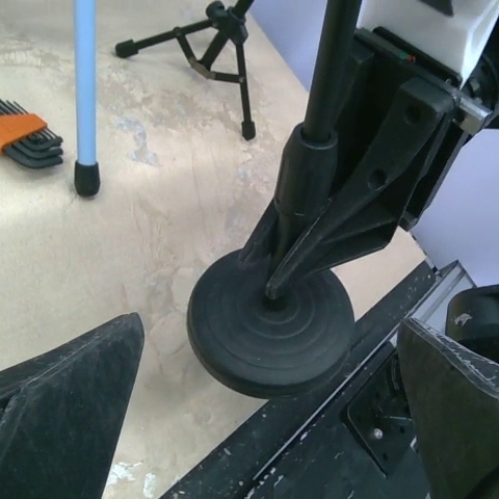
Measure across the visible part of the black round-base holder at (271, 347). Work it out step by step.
True size: about 10.2 cm
Edge pixels: (188, 312), (350, 346)
Apparent size = sqrt((350 - 188)^2 + (346 - 312)^2) = 166 px
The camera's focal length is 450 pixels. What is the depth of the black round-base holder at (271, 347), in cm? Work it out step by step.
Depth = focal length * true size / apparent size = 450 * 10.2 / 166 = 27.7 cm
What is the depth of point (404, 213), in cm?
25.1
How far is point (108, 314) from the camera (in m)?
0.323
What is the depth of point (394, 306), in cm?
55.1
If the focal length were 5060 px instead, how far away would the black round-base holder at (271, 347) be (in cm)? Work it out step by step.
Depth = focal length * true size / apparent size = 5060 * 10.2 / 166 = 310.9 cm
